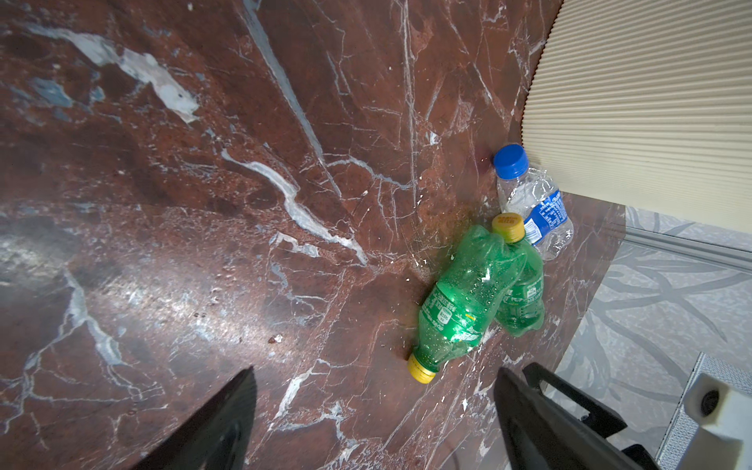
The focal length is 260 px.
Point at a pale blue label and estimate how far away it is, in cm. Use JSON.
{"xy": [546, 216], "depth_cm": 30.0}
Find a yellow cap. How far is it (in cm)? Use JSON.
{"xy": [421, 374], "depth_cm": 27.1}
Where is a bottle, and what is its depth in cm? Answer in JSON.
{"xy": [528, 191], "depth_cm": 28.8}
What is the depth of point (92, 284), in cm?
12.8
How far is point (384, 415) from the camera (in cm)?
29.5
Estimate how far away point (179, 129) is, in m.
0.13
